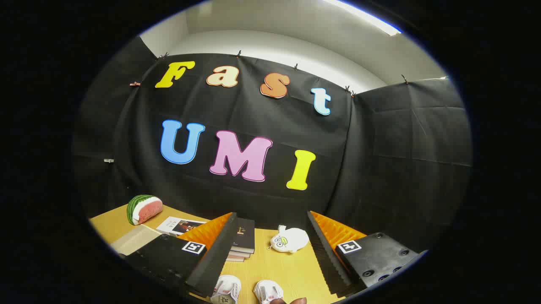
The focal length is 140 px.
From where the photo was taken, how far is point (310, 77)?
0.977 metres

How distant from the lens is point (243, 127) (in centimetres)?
83.6

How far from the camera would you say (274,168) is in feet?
2.918

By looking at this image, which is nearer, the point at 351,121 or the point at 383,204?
the point at 383,204

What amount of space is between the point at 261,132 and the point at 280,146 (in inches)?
6.17

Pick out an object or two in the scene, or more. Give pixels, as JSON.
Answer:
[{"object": "bench", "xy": [291, 270]}]

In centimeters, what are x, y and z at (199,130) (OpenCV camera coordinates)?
(-47.4, -19.3, 77.0)

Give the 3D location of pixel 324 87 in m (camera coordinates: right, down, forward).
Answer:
(0.442, -0.707, 1.013)

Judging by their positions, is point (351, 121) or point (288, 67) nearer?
point (288, 67)

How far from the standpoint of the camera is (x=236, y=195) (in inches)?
32.53

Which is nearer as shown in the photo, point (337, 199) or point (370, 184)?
point (370, 184)

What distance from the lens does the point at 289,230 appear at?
1.894ft

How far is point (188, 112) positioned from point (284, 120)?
2.171ft

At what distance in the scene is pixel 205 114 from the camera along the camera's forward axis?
0.780 metres

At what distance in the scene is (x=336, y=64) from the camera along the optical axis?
45.23 inches

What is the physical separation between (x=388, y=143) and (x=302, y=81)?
854 mm

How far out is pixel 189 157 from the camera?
75.5 centimetres

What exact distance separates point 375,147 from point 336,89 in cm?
69.9
